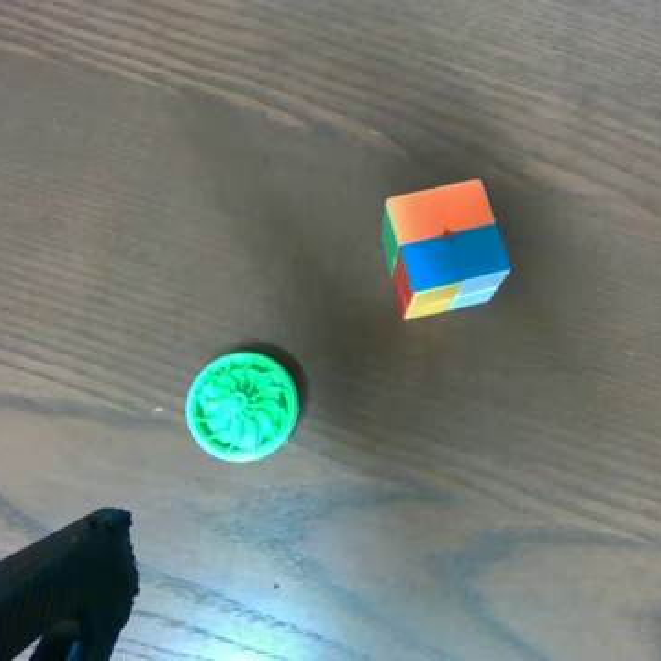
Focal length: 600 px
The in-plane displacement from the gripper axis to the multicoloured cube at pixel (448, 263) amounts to 1.8 cm right and 2.2 cm down.
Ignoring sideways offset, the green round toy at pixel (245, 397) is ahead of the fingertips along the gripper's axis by 16.7 cm.
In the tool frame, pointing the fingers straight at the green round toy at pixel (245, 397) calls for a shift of 7.7 cm left and 7.9 cm down.
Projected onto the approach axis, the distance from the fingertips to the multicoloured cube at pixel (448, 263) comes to 19.5 cm.
